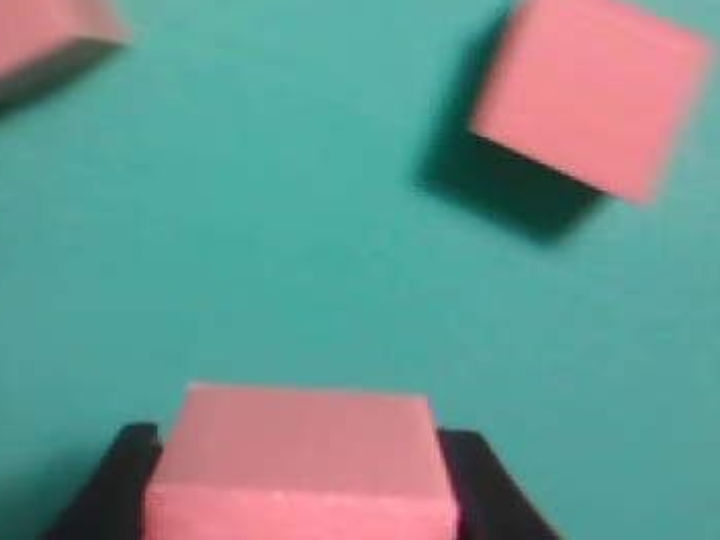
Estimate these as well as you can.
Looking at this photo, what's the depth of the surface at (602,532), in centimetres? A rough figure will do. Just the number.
22
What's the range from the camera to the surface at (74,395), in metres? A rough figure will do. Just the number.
0.22
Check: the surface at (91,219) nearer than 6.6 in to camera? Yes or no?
No
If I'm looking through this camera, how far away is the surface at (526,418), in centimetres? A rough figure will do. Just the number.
21
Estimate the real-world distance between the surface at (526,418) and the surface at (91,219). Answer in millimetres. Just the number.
100
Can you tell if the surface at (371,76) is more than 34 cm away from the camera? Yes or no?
No
